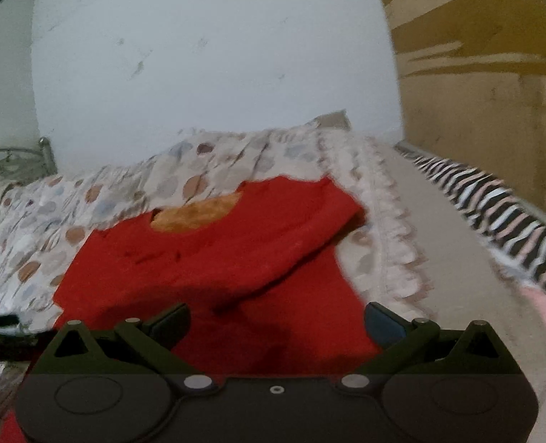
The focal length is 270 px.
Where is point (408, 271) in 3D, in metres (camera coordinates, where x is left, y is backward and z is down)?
(-0.134, -0.238, 0.048)

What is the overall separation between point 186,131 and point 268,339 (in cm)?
143.1

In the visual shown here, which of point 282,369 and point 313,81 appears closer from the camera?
point 282,369

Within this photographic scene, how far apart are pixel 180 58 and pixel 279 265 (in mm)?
1447

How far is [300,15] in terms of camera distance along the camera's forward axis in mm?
1103

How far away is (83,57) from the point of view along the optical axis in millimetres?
1171

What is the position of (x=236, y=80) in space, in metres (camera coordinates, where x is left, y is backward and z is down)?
(0.195, -1.273, -0.752)

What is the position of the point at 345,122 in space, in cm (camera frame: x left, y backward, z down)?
(-32.5, -112.6, -45.4)

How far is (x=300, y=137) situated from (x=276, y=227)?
38.2 cm

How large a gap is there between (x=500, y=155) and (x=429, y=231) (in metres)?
0.59

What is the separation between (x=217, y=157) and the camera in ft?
1.94

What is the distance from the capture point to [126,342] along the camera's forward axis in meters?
0.07

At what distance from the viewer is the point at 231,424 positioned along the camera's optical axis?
0.128 feet

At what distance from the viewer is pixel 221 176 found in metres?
0.53

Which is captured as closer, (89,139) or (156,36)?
(156,36)

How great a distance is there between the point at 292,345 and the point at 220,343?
5.4 centimetres

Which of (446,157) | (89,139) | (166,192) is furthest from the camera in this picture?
(89,139)

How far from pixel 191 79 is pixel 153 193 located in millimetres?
1041

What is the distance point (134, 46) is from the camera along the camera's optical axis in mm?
1176

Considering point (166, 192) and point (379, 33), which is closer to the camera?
point (166, 192)

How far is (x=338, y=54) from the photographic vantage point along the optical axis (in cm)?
118.1

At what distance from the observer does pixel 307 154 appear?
0.55 metres

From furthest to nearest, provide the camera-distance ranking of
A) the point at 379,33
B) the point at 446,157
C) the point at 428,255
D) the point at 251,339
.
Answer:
the point at 379,33 > the point at 446,157 > the point at 428,255 > the point at 251,339
